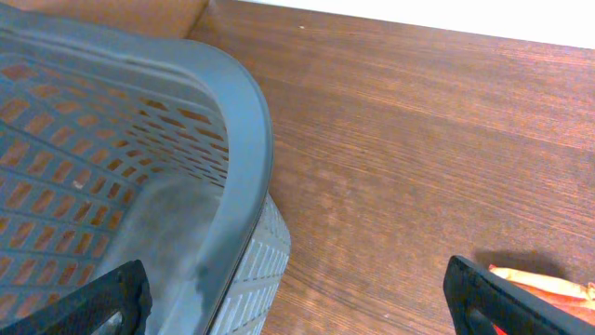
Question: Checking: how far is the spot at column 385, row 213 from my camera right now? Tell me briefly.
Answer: Roughly 15.0 in from the viewpoint.

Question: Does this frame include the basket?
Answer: Yes.

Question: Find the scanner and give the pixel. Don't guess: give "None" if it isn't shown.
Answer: None

